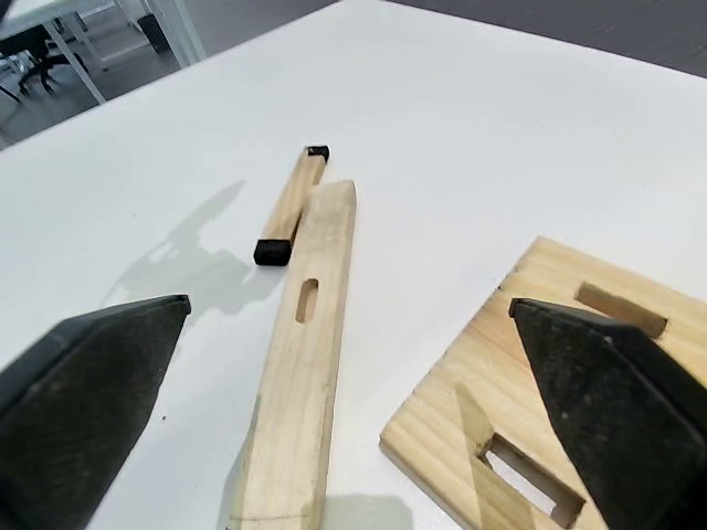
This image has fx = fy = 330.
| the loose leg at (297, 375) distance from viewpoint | 16.5 centimetres |
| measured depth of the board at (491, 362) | 15.9 centimetres |
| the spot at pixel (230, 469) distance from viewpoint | 16.2 centimetres |
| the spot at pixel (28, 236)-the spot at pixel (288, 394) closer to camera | the spot at pixel (288, 394) |
